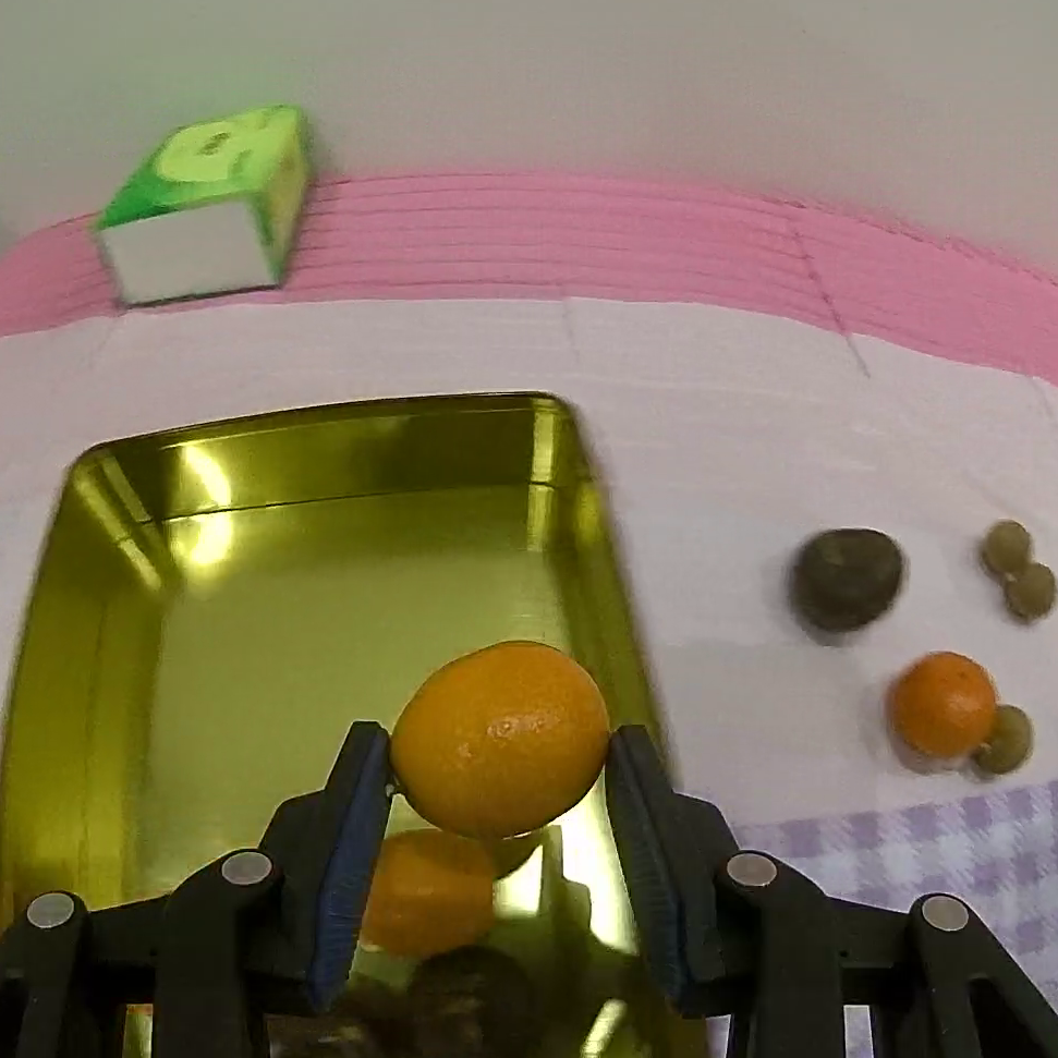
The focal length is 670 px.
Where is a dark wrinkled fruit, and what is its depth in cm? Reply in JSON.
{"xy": [847, 573], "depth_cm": 20.5}
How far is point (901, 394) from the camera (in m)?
0.289
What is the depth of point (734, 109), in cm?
33.5
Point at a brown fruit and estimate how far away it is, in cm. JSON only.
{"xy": [1028, 593], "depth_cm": 21.5}
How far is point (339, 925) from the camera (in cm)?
7.5
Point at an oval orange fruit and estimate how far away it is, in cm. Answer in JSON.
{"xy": [501, 741], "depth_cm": 10.7}
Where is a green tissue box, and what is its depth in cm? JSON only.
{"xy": [205, 219], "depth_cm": 28.1}
